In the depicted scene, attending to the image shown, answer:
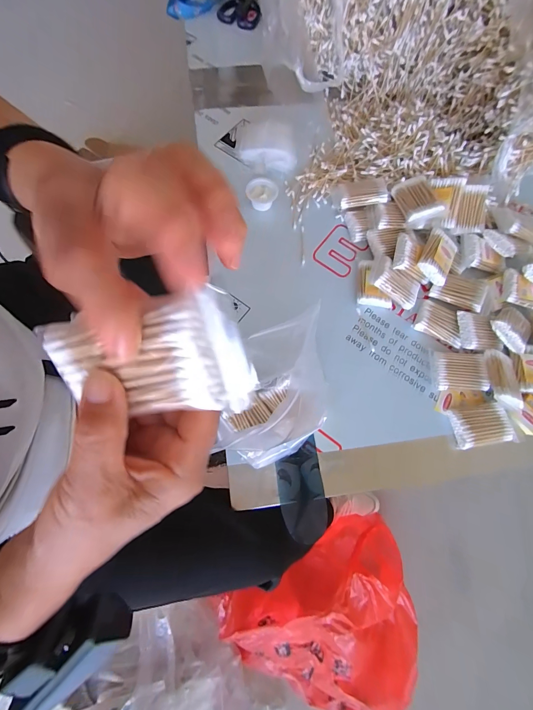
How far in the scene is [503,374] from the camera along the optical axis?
16.43 inches

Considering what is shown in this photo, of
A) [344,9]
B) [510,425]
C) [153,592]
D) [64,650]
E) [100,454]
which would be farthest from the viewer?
[344,9]

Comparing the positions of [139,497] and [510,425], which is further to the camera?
[510,425]

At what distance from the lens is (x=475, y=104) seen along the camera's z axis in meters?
0.516

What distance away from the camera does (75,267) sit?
112mm

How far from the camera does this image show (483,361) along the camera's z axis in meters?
0.441

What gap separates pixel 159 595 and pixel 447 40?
949 millimetres

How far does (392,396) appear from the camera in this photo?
445 millimetres

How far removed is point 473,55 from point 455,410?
0.601 meters

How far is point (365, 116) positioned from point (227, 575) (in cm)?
79.6

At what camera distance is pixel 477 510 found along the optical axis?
82.7 centimetres

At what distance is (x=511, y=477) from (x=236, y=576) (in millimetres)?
876

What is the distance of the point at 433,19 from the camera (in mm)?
498

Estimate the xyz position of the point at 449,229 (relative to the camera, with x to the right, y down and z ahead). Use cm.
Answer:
(29.3, -20.1, 48.3)

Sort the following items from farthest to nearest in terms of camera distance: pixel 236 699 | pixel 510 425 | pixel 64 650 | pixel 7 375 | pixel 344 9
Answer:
pixel 236 699 → pixel 344 9 → pixel 510 425 → pixel 7 375 → pixel 64 650

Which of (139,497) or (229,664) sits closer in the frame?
(139,497)

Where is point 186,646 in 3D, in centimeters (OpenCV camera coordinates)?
(-16.0, 58.2, 60.0)

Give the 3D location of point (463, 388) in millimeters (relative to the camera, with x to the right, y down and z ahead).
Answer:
(291, 49, 444)

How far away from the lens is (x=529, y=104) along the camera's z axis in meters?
0.423

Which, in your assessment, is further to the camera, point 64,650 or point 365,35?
point 365,35

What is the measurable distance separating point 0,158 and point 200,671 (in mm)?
827

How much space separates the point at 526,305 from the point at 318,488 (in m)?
0.417

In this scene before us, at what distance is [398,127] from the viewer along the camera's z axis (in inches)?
19.98
